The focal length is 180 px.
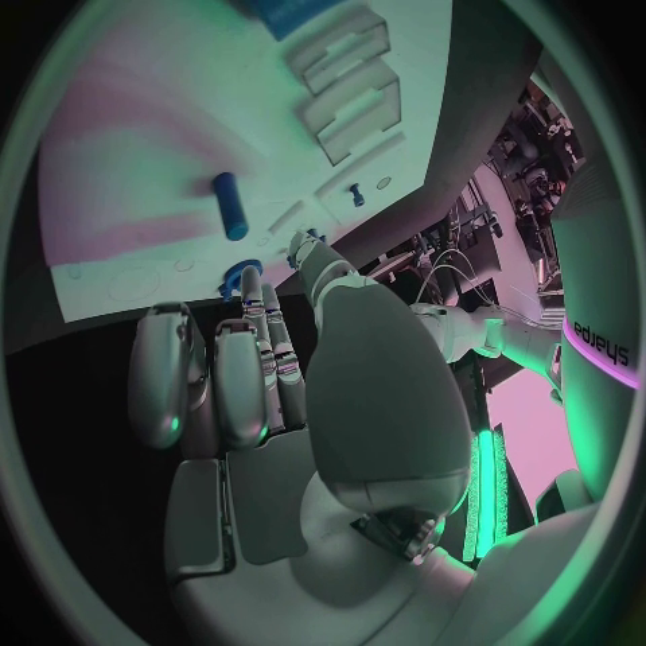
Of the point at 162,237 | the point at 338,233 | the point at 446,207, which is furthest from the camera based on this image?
the point at 446,207

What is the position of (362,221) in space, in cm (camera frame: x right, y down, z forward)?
(8.2, -14.6, 30.2)

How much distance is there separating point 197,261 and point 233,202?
119 mm

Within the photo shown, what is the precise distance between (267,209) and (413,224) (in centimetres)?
48.0

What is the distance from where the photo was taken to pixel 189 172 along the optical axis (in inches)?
3.46

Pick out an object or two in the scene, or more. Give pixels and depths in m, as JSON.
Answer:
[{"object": "cylinder", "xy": [230, 205], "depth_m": 0.097}]

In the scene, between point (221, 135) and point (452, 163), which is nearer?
point (221, 135)

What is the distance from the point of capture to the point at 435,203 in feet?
1.275

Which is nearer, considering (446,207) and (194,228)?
(194,228)

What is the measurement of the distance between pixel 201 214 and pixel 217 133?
0.211ft

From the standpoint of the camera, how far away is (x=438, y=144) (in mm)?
168

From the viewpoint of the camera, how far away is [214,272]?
0.728 feet

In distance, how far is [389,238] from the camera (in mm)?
514

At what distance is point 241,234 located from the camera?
0.103m

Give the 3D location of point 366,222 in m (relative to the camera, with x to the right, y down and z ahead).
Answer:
(0.097, -0.157, 0.329)

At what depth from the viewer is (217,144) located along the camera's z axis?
0.275 ft

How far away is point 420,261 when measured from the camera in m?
1.370

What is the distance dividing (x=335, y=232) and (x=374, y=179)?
0.112 meters
